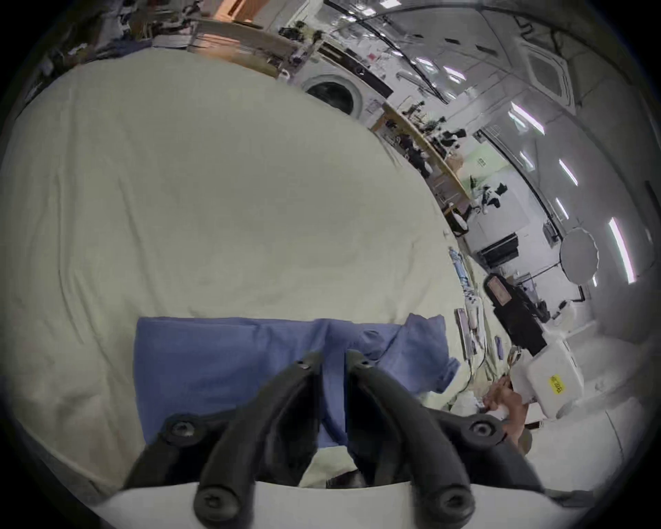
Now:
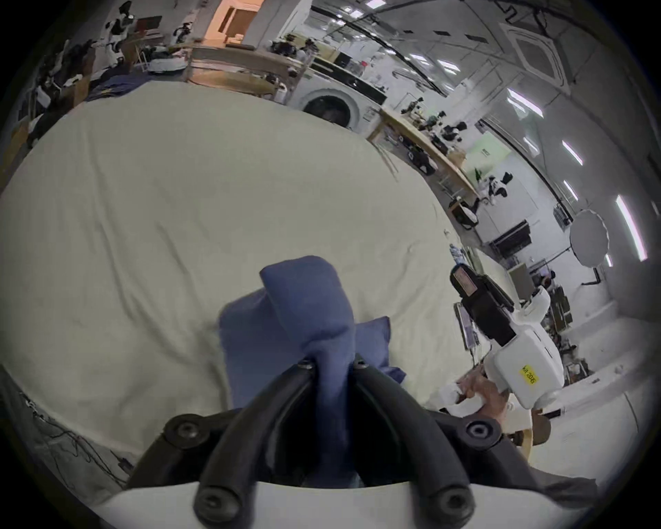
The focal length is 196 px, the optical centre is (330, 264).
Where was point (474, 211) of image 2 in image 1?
[465, 218]
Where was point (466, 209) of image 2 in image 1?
[457, 216]
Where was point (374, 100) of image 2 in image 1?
[379, 92]
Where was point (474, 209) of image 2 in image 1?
[466, 216]
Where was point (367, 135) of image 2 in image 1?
[369, 126]
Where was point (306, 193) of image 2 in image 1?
[306, 169]
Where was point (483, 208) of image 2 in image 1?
[475, 216]
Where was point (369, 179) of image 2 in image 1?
[373, 167]
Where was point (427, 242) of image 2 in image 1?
[429, 241]
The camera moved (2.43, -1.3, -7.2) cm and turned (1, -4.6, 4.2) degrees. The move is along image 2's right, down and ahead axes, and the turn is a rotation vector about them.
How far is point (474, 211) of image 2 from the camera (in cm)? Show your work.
Same point in image 1: (465, 218)
Lens distortion: too large to triangulate
Estimated depth ≈ 338.1 cm
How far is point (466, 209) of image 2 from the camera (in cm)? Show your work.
Same point in image 1: (457, 216)
Lens distortion: too large to triangulate
Estimated depth ≈ 321.3 cm
